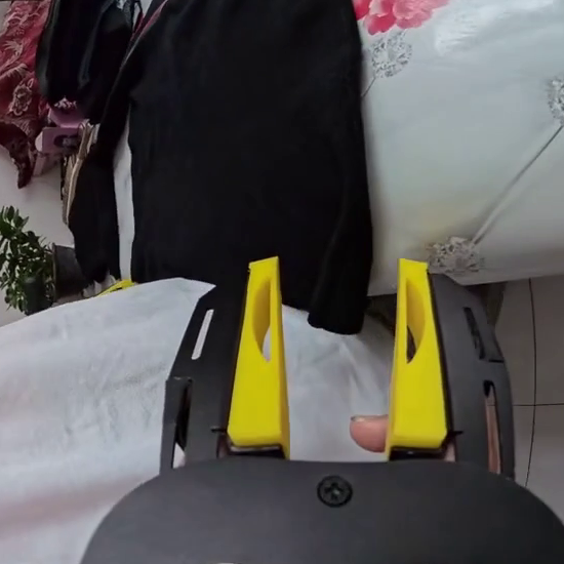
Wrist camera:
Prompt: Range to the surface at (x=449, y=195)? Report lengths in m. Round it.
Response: about 0.15 meters

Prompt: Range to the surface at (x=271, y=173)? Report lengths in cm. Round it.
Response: about 25 centimeters

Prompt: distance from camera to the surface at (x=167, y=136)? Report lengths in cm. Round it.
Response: about 40 centimeters

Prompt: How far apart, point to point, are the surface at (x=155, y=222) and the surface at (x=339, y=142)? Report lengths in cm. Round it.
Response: about 38 centimeters

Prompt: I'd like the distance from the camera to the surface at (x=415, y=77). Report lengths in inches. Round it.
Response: about 6 inches

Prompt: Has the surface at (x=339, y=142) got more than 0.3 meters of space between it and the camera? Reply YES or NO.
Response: NO

